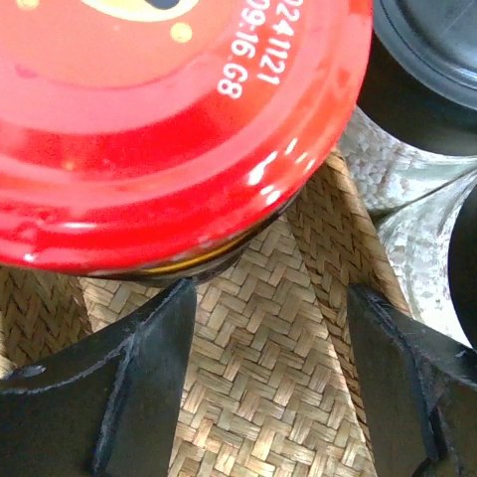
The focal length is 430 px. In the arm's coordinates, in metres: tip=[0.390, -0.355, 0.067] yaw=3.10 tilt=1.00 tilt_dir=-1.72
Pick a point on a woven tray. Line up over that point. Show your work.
Woven tray: at (270, 417)
Where the gripper would land: (254, 293)
Offset right in the picture ≈ 0.008 m
Offset up in the picture ≈ -0.055 m
Picture right, in the arm's axes = (cos(yaw), sin(yaw)) = (cos(3.10), sin(3.10)) = (-0.999, 0.042)
Picture up, in the arm's axes = (-sin(yaw), cos(yaw)) = (-0.042, -0.999)
Move = offset right * picture right + offset up * picture up = 0.008 * (-0.999, 0.042) + (-0.055) * (-0.042, -0.999) = (-0.006, 0.055) m
New position = tip + move = (0.390, -0.355) + (-0.006, 0.055) = (0.384, -0.300) m
Distance to move = sqrt((-0.006)^2 + 0.055^2) = 0.055 m
Already lined up (within 0.02 m)? 0.055 >= 0.02, so no
